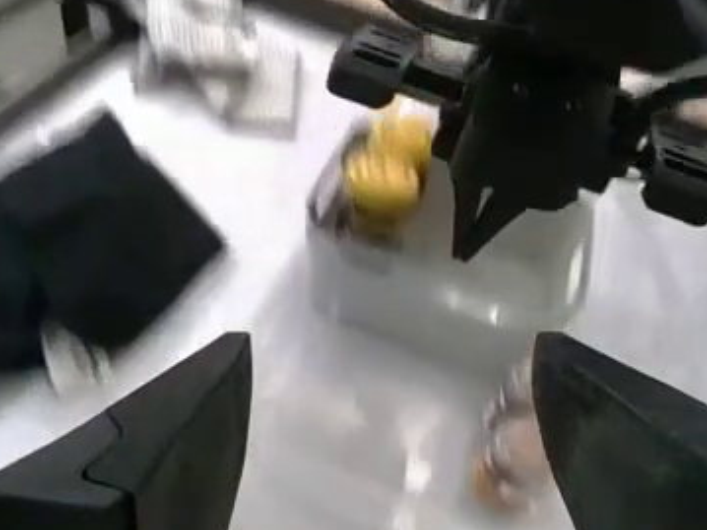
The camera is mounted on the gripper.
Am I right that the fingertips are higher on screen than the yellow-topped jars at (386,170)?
No.
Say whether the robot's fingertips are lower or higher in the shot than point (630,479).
In the shot, the robot's fingertips appear higher than point (630,479).
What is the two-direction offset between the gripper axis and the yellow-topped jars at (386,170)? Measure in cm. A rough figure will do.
The gripper should go 2 centimeters to the right and 4 centimeters down.
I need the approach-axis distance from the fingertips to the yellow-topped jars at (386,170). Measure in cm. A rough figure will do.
Something like 32 centimeters.
